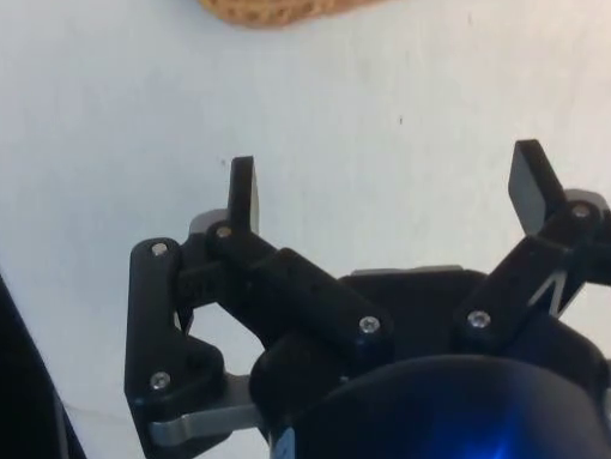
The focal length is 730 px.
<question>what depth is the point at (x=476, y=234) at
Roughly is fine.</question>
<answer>About 20 inches</answer>
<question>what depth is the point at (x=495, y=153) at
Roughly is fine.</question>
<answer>About 18 inches</answer>
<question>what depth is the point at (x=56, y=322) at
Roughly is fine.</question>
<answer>About 22 inches</answer>
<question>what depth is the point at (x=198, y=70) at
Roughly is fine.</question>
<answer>About 17 inches</answer>
